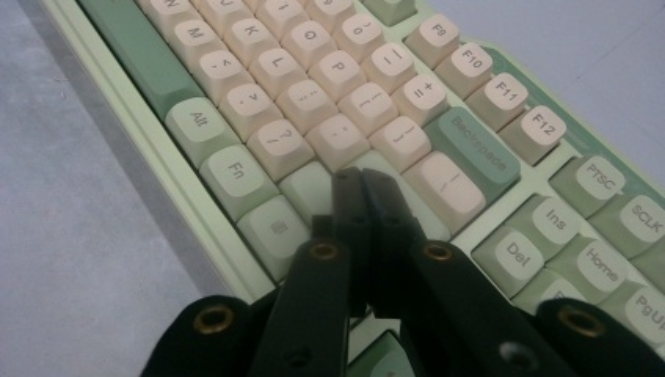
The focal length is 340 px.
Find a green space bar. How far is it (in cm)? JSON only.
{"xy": [152, 66], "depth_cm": 12.2}
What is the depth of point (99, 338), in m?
0.107
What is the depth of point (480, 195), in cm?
11.7
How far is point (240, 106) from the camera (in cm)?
11.9
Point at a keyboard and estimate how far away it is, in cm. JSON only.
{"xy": [267, 93], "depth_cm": 12.9}
